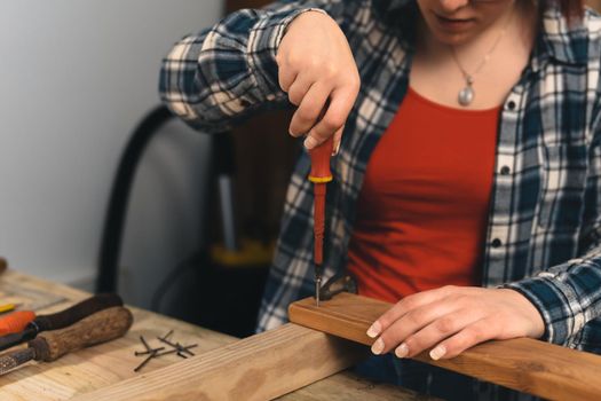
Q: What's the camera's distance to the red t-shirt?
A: ~4.6 ft
